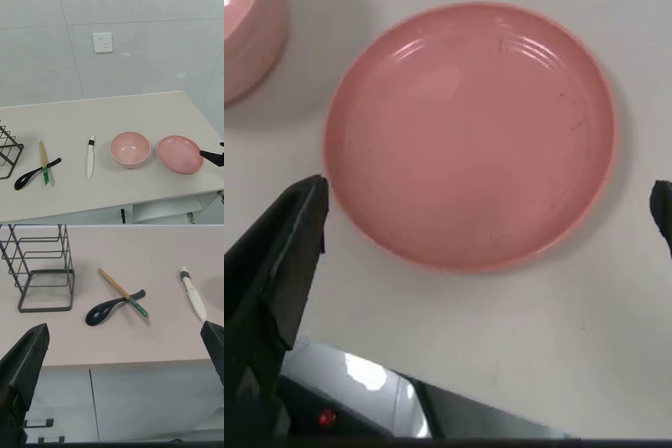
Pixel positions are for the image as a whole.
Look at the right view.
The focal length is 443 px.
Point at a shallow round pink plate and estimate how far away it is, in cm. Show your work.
Pixel: (471, 132)
Edge pixels: (364, 233), (578, 41)
Span in pixels = √((578 - 364)² + (233 - 41)²) = 288 px
Actual span ≈ 18.0 cm
Distance = focal length × actual span / span in pixels = 443 × 18.0 / 288 = 27.7 cm
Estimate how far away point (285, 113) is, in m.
0.31
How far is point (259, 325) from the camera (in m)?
0.08
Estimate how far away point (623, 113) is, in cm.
28.9
